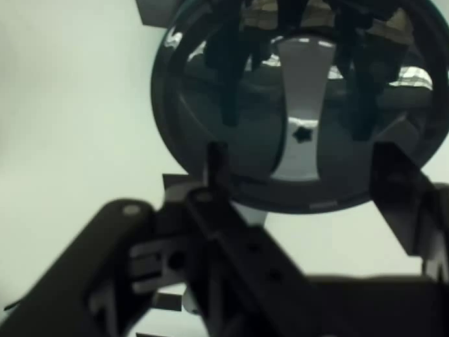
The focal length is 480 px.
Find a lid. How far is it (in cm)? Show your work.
Pixel: (247, 95)
Endpoints: (180, 6), (433, 155)
Apparent size = √((433 - 180)² + (155 - 6)²) = 294 px
True size ≈ 11.1 cm
Depth = focal length · true size / apparent size = 480 · 11.1 / 294 = 18.1 cm
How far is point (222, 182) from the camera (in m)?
0.135
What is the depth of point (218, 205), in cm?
12.1
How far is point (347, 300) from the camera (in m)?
0.089
